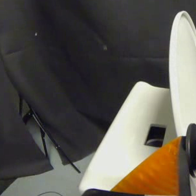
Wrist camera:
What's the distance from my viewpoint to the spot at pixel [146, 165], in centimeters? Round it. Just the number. 12
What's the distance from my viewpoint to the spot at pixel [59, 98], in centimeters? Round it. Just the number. 103
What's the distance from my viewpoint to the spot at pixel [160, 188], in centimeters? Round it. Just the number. 9
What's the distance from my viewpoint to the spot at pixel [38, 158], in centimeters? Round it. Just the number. 127
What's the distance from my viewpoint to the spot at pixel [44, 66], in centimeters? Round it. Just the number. 93
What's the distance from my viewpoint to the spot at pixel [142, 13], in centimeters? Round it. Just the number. 61
